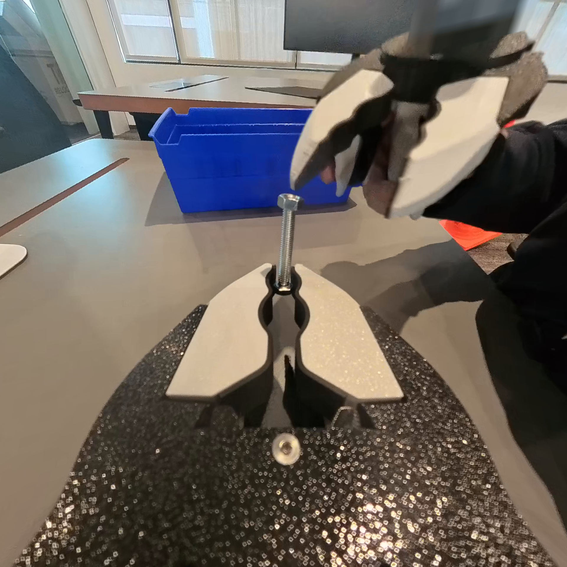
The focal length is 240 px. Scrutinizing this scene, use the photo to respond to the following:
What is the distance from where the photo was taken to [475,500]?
0.045 m

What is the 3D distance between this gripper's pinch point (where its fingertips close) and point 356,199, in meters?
0.328

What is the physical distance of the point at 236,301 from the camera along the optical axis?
9.8 cm

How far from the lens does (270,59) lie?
3.046 meters

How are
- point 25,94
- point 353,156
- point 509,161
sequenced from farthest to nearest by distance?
point 25,94
point 509,161
point 353,156

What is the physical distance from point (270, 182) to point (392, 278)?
21.4 cm

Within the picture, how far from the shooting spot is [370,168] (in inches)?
7.26

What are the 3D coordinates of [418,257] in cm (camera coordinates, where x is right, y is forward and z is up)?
(16.5, 29.3, 3.1)

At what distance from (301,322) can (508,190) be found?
0.714 feet

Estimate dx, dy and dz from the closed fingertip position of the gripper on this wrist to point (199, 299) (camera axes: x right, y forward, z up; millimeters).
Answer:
(-81, 85, -25)

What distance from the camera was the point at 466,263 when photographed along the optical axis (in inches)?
11.27

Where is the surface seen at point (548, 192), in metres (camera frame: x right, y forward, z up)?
(0.216, 0.194, 0.074)

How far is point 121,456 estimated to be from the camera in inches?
2.03

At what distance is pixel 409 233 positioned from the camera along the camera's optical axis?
334 millimetres

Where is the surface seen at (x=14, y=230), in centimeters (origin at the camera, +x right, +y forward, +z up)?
(-34.4, 30.4, 6.8)

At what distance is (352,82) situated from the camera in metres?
0.137

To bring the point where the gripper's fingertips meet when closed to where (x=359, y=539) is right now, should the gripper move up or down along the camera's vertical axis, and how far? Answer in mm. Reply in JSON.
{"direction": "down", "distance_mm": 51}

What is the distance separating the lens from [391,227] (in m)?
0.343

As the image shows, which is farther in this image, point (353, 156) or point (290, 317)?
point (290, 317)

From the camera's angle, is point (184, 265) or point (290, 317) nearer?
point (290, 317)

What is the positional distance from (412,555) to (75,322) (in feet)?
0.853

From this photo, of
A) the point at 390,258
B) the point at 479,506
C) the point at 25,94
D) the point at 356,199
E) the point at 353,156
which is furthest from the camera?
the point at 25,94

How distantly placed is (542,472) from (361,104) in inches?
9.13

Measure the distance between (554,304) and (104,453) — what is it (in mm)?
281

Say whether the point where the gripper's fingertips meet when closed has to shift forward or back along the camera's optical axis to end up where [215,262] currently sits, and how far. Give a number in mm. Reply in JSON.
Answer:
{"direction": "forward", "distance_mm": 129}

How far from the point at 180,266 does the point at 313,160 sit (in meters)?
0.204
